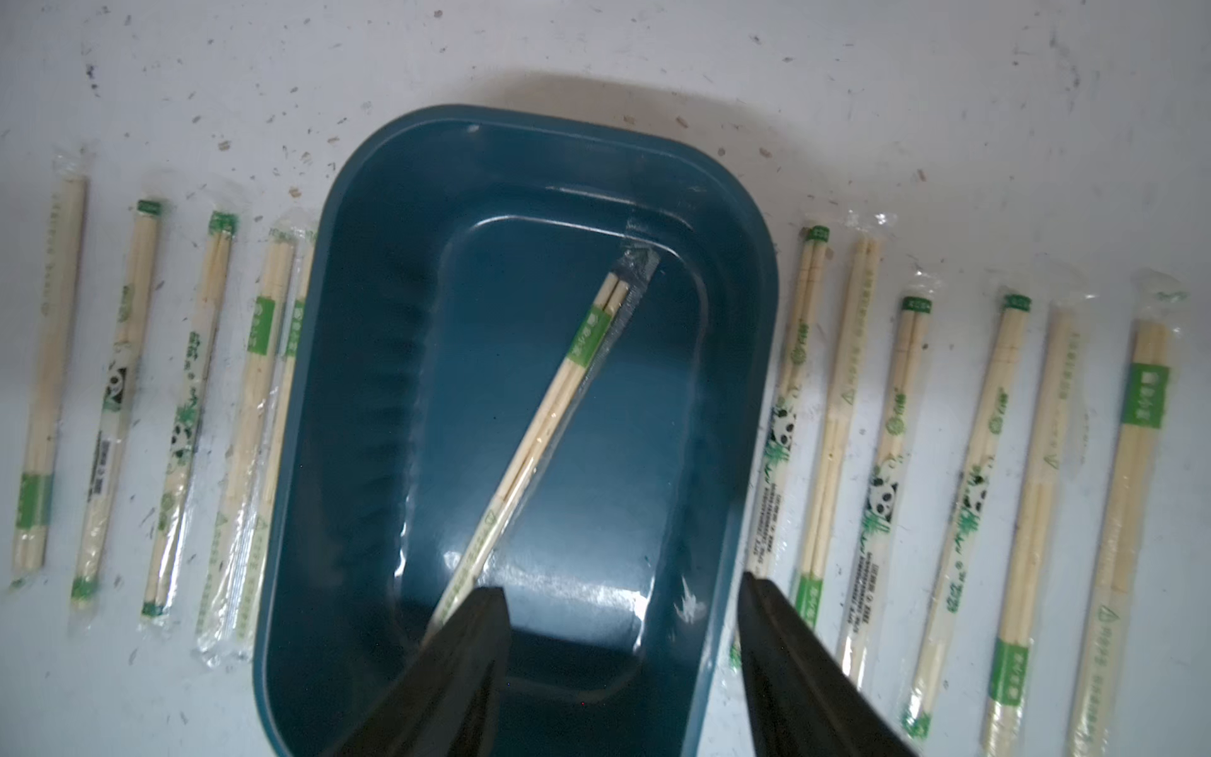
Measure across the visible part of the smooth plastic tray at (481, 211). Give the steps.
Actual span: about 17.2 cm
Edge pixels: (289, 416), (745, 487)
Span in the image = sqrt((745 - 289)^2 + (487 - 416)^2) = 461 px
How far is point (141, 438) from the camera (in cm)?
22.4
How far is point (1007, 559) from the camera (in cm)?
20.5
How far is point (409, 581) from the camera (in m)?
0.216
